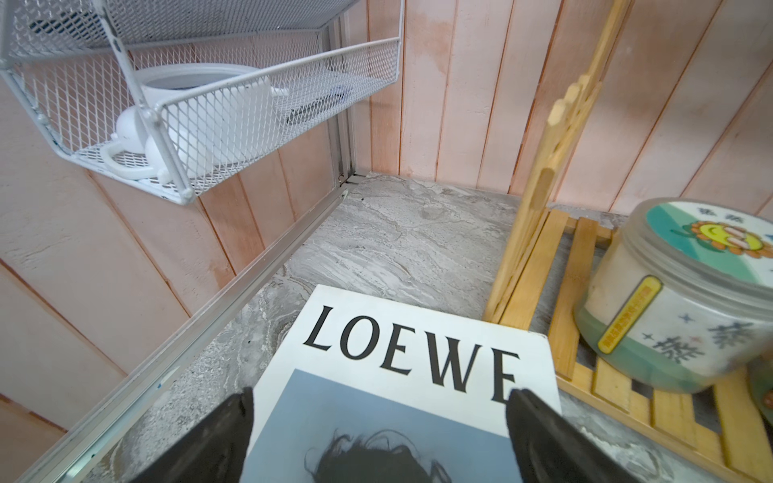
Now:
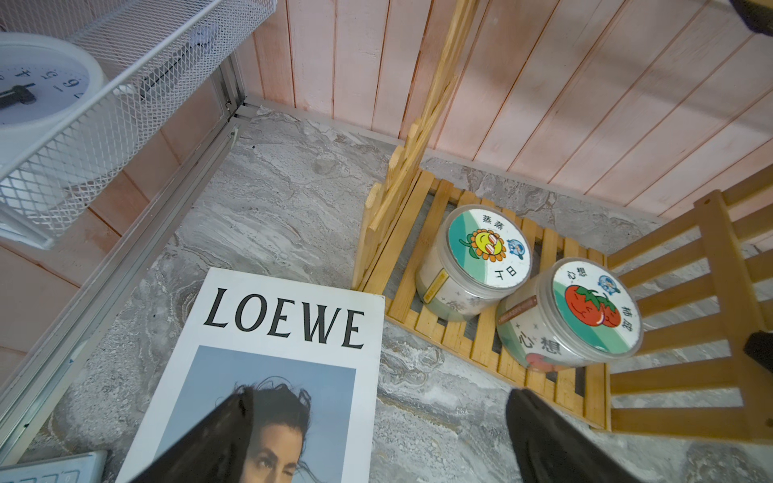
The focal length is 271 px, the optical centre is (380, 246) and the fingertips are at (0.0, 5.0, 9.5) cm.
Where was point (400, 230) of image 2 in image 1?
[537, 264]
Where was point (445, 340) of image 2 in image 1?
[659, 422]
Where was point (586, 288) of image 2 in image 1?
out of view
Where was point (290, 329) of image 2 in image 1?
[411, 365]
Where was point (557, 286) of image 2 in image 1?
out of view
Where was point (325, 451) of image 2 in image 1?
out of view
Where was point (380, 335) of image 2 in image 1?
[554, 390]
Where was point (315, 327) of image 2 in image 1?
[446, 366]
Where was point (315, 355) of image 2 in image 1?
[452, 408]
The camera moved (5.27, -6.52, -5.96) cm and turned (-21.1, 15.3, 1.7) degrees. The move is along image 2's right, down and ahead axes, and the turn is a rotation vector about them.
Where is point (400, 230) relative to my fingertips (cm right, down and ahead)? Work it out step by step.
In image 1: (537, 264)
Lens distortion: small
Corrected for the turn = (537, 264) rotated by (21.1, -15.3, -1.7) degrees = (455, 161)
Shift in y = 161 − 230 = -69 px
Pixels from centre = 161 − 246 = -85 px
Depth = (focal length × move down − pixels from centre × move ahead) / shift = (271 × (-6.52) − (-85) × (-5.96)) / (-69) = (-1766.92 − 506.6) / (-69) = -2273.52 / (-69) = 32.9 cm
Right of the camera = (x − centre x) × depth / focal length = (400 − 380) × 32.9 / 271 = 2.4 cm
Down from the camera = (y − centre y) × depth / focal length = (230 − 246) × 32.9 / 271 = -1.9 cm
Offset = (right, down, depth) − fingertips = (2.4, -1.9, 32.9) − (0.0, 5.0, 9.5) = (2.4, -6.9, 23.4) cm
Between the fingers? no
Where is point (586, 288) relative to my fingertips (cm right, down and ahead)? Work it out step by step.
In image 1: out of view, so can't triangulate
Estimated depth ≈ 22.5 cm
Right of the camera ≈ 17.2 cm
Down from the camera ≈ 3.2 cm
Offset = (right, down, depth) − fingertips = (17.2, 3.2, 22.5) − (0.0, 5.0, 9.5) = (17.2, -1.8, 13.0) cm
Between the fingers? no
